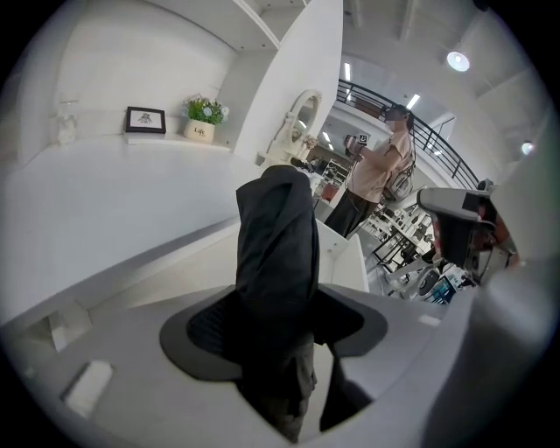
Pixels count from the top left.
How far away does the umbrella at x=276, y=255 sit from the point where this was shot in mm?
~88 millimeters
Tell me the distance between the camera and the spot at x=183, y=189. Report lengths in mm.
~176 millimeters
camera to the spot at x=304, y=113 distance pls
Report lengths in mm.
~1314 millimeters
Let me know the depth of the spot at x=242, y=130. Report lengths in mm.
~496 millimeters
please estimate depth for the spot at x=381, y=128
Report lengths in mm.
~2553 millimeters
Which sits closer to the camera, the spot at x=307, y=302 or the spot at x=369, y=204, in this frame?
the spot at x=307, y=302
